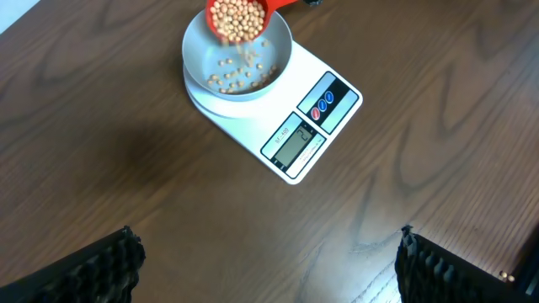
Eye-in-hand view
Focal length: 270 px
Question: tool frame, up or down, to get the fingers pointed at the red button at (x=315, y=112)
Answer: down

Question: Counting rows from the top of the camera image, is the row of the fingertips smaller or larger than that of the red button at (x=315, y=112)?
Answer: larger

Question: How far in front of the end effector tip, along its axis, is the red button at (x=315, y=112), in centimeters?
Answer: 26 cm

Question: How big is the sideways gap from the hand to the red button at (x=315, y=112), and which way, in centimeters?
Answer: right 6 cm

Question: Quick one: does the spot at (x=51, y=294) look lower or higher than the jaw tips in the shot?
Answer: lower

